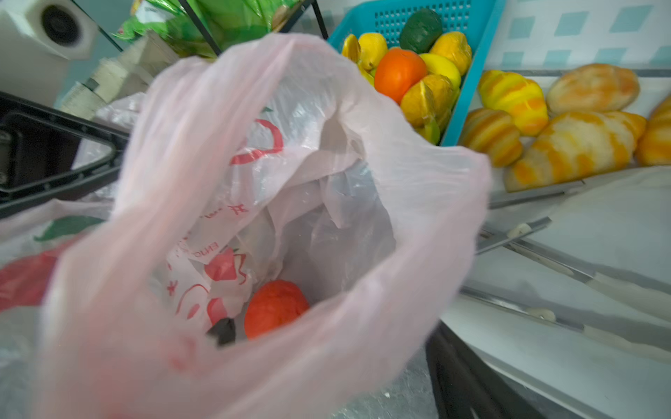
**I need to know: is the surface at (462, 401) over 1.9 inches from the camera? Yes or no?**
Yes.

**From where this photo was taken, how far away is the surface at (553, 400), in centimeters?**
It's roughly 20.0 centimeters from the lens.

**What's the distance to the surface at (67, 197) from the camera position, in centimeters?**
Looks like 12.7 centimeters.

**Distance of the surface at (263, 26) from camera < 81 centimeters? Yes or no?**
Yes.

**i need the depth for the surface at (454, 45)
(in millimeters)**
Estimated at 371 millimeters.

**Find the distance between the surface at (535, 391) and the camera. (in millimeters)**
The surface at (535, 391) sits about 207 millimeters away.

